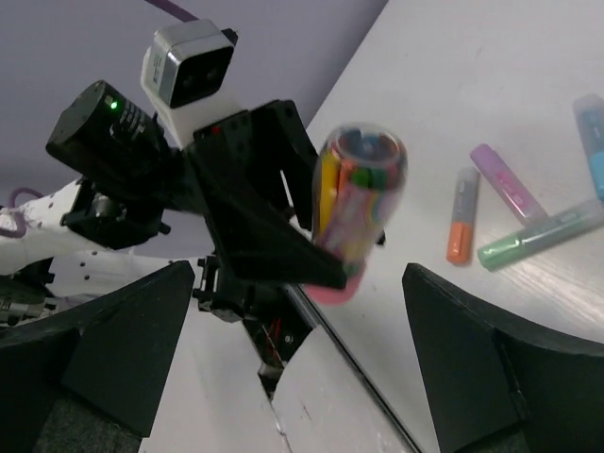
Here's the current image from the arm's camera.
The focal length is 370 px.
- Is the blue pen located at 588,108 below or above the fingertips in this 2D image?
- above
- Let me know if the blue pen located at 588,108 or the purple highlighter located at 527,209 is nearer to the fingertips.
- the purple highlighter
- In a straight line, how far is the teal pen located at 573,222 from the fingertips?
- 32 cm
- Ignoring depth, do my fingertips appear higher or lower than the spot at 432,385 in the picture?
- higher
